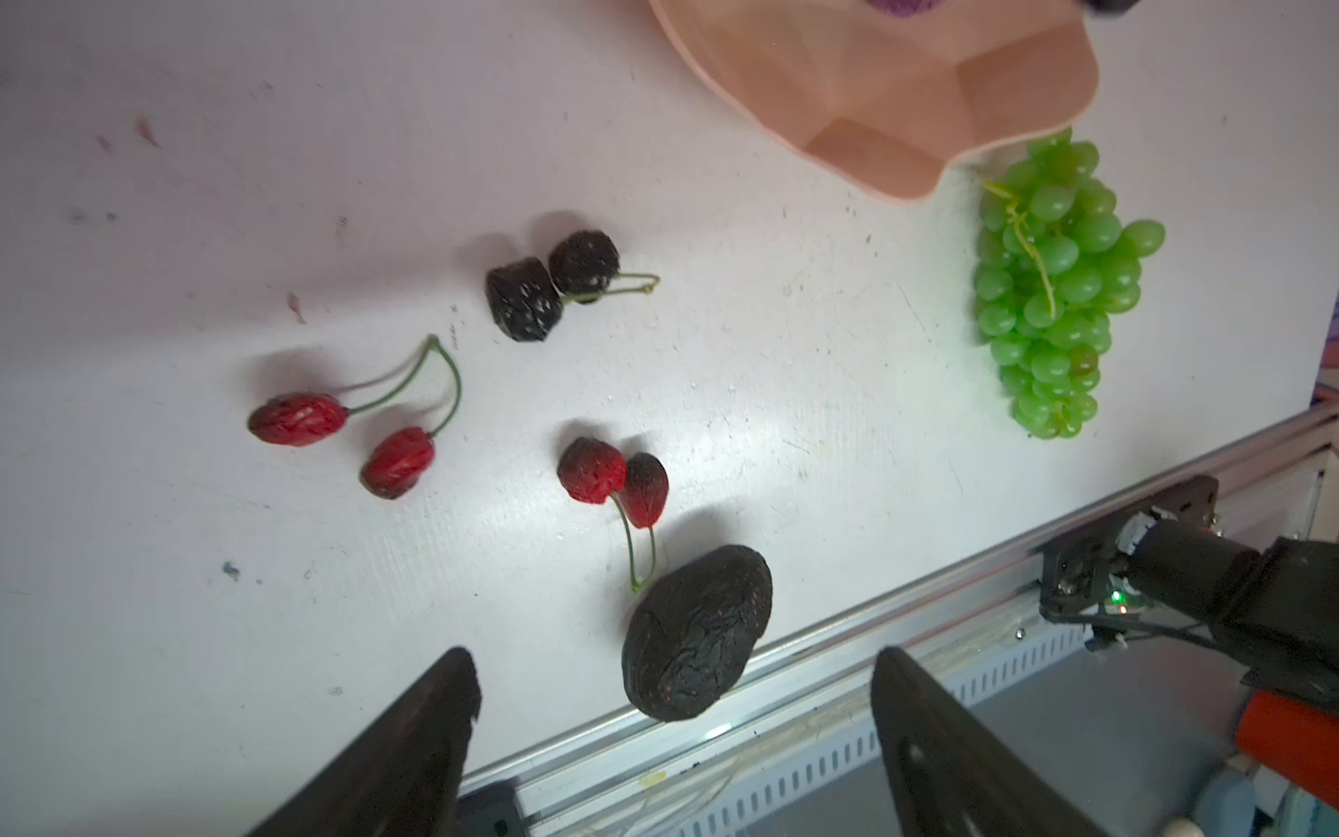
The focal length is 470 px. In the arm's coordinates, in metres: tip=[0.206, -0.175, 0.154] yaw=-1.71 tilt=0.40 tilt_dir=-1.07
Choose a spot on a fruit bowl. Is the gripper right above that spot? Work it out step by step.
Fruit bowl: at (886, 94)
Spot straight below the gripper: (576, 467)
Error right in the image ≈ 0.143 m
Error up in the image ≈ 0.153 m
Image right, in the arm's axes = (cos(yaw), sin(yaw)) = (cos(-1.71), sin(-1.71)) = (-0.139, -0.990)
Image up, in the arm's axes = (-sin(yaw), cos(yaw)) = (0.990, -0.139)
Move = error right × image right + error up × image up = 0.143 × (-0.139, -0.990) + 0.153 × (0.990, -0.139) = (0.132, -0.163) m
Goal = tip + move = (0.206, -0.175) + (0.132, -0.163) = (0.338, -0.338) m
Distance to move = √(0.132² + (-0.163)²) = 0.210 m
Lined up (within 0.02 m)? 0.210 ≥ 0.02, so no
